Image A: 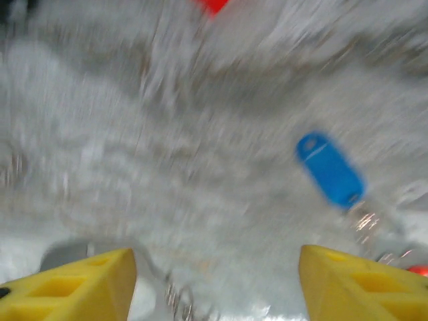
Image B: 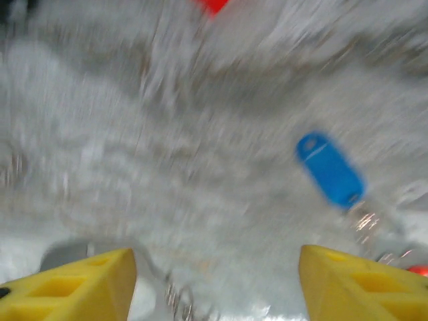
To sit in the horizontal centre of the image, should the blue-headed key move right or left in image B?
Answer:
left
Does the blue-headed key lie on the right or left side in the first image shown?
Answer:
right
